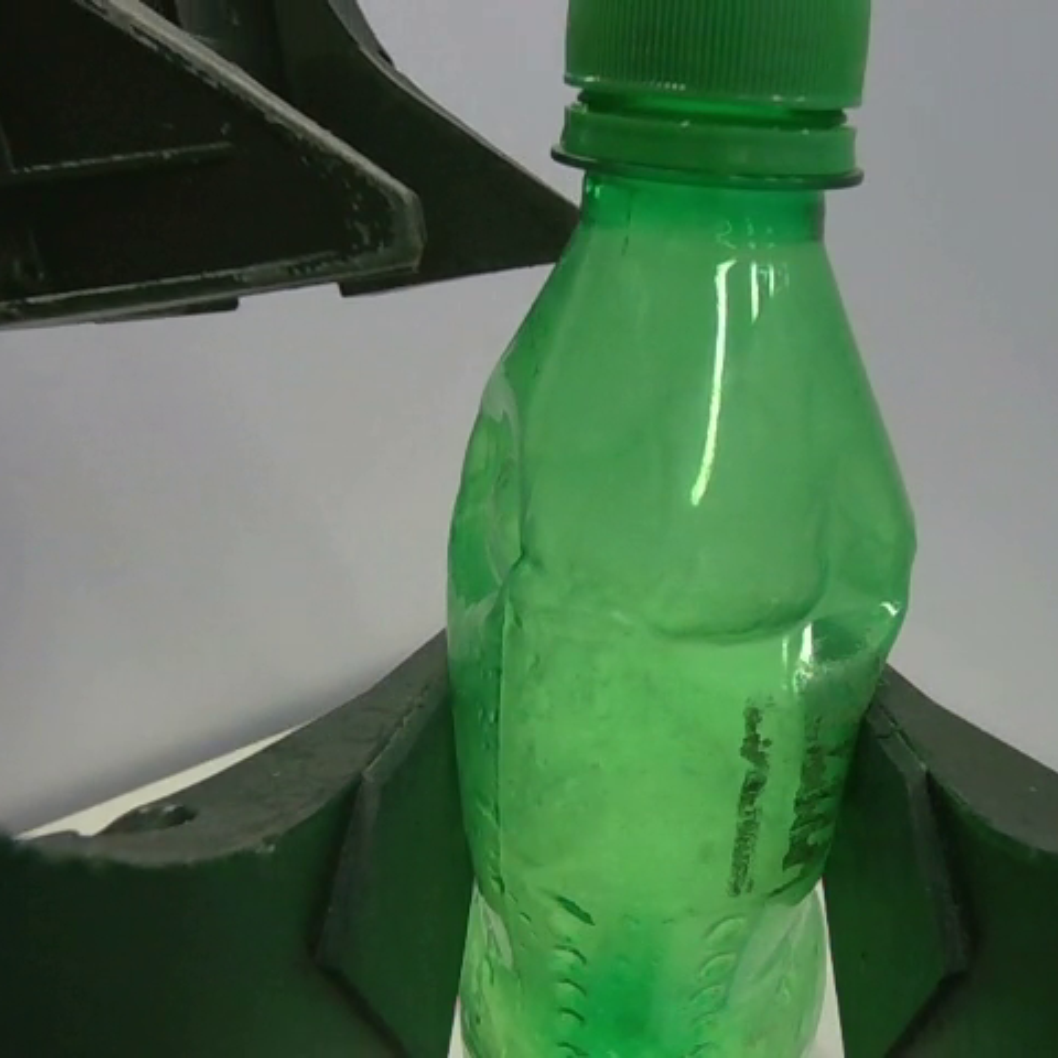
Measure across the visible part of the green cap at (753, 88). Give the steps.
Actual span: about 2.8 cm
Endpoints: (569, 82), (860, 92)
Span in the image = sqrt((860 - 569)^2 + (92 - 82)^2) = 291 px
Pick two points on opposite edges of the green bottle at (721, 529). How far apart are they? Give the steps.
Actual span: about 5.3 cm
Endpoints: (452, 529), (913, 529)
Span in the image = 913 - 452 = 461 px
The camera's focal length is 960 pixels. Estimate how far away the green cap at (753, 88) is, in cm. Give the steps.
Distance from the camera = focal length * actual span / span in the image = 960 * 2.8 / 291 = 9.2 cm
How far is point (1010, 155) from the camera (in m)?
0.686
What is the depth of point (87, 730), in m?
0.719
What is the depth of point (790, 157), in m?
0.091
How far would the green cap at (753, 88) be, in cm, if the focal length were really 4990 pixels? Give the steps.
Distance from the camera = focal length * actual span / span in the image = 4990 * 2.8 / 291 = 48.0 cm
